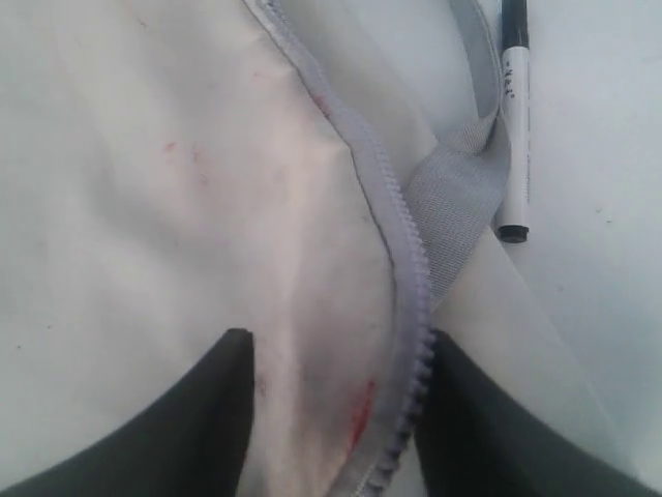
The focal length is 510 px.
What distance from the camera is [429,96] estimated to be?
260 mm

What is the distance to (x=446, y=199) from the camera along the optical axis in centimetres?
21.1

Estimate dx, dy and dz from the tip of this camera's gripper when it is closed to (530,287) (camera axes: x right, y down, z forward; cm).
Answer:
(8.6, -0.5, 10.5)

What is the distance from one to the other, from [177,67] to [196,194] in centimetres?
6.4

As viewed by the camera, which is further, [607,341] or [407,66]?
[407,66]

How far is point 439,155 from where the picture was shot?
224mm

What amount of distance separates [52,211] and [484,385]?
23.6 cm

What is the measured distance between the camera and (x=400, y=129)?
236 millimetres

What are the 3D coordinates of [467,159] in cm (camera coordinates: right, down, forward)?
(6.1, -2.9, 22.8)

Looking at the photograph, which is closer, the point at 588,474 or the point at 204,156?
the point at 588,474

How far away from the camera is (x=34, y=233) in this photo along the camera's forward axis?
253 millimetres

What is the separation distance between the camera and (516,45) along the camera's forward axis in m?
0.25

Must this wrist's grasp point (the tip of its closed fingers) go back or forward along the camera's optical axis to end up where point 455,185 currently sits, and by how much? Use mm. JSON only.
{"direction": "forward", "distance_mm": 95}

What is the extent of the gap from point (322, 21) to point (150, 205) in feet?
0.42

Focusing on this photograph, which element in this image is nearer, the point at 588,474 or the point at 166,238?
the point at 588,474

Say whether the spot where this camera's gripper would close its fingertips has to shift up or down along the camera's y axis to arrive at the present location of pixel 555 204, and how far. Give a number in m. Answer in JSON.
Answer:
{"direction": "up", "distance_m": 0.041}

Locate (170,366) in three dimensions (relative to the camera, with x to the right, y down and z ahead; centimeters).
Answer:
(-7.0, 6.1, 22.4)

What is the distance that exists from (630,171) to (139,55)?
9.49 inches

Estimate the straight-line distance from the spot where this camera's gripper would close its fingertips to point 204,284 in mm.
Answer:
126

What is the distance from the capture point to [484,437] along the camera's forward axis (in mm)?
78

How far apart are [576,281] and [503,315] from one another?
0.04 metres

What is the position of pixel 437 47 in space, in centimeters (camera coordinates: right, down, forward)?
(5.6, -9.3, 26.8)

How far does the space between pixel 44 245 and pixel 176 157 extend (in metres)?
0.08

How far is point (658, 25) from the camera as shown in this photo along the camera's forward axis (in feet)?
0.82

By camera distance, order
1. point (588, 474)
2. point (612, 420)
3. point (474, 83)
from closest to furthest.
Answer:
point (588, 474), point (612, 420), point (474, 83)

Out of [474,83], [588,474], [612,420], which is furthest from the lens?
[474,83]

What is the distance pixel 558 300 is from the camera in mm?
221
